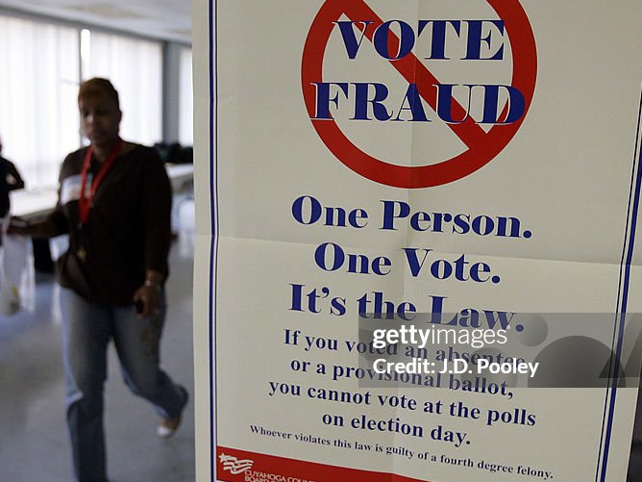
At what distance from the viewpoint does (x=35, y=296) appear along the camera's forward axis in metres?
4.88

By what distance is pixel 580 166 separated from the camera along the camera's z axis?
2.47 feet

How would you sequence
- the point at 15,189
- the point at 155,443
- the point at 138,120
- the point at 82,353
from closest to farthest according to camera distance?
the point at 82,353 → the point at 155,443 → the point at 15,189 → the point at 138,120

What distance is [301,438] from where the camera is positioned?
0.90 metres

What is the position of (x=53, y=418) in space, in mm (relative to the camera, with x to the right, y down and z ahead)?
(-1235, 821, 3048)

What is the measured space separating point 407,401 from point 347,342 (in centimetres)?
10

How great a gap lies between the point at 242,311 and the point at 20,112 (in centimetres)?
651

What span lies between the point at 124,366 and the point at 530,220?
78.3 inches

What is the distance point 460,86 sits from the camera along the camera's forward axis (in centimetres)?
76

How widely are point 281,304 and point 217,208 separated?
15 centimetres

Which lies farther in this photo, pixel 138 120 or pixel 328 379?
pixel 138 120

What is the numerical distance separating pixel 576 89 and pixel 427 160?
0.17 meters

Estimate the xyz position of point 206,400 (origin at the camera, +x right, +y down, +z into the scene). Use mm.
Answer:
(-156, 217, 914)

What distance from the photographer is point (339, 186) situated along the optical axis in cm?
81

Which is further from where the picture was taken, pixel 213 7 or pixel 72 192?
pixel 72 192

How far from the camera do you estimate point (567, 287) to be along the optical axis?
78 cm

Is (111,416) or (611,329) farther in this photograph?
(111,416)

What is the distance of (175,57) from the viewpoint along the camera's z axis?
9703mm

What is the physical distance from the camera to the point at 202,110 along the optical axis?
0.84 metres

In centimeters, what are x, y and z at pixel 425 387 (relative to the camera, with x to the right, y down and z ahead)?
(13, 18, 85)

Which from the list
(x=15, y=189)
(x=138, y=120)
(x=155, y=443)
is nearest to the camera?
(x=155, y=443)

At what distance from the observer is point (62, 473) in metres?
2.62

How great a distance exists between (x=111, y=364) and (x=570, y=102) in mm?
3414
